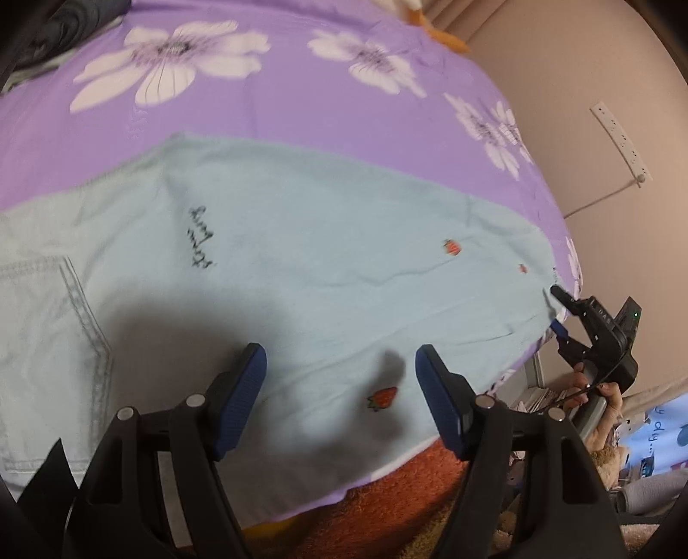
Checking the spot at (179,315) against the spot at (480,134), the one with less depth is the spot at (179,315).
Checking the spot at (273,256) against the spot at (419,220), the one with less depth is the spot at (273,256).
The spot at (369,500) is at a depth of 19 centimeters.
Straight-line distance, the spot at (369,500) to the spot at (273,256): 24 centimeters.
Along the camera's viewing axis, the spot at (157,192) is 11 centimeters out.
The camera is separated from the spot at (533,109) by 82 centimeters.
